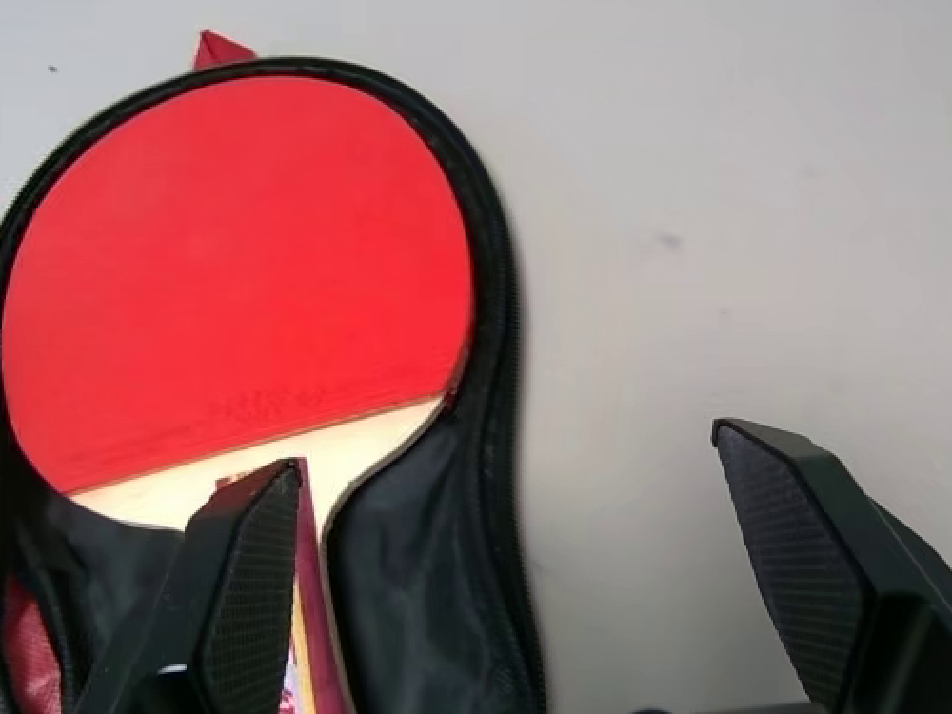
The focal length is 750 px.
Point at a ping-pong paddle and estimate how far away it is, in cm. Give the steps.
Pixel: (242, 286)
Edge pixels: (5, 305), (471, 280)
Size in pixels = sqrt((471 - 5)^2 + (305 - 280)^2) = 467 px
Actual size ≈ 13.6 cm
Depth = focal length * actual size / size in pixels = 750 * 13.6 / 467 = 21.8 cm
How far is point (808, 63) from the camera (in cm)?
24.2
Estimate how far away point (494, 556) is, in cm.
19.6
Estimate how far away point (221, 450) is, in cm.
20.1
